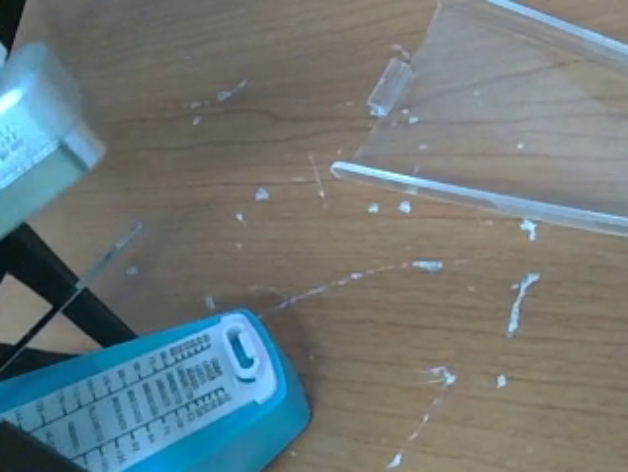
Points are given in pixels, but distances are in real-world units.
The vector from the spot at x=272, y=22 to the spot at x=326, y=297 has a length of 14 centimeters.
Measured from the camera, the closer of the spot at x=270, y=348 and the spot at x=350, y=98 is the spot at x=270, y=348.
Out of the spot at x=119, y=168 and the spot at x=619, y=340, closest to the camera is the spot at x=619, y=340.
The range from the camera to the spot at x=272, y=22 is 34 centimeters.
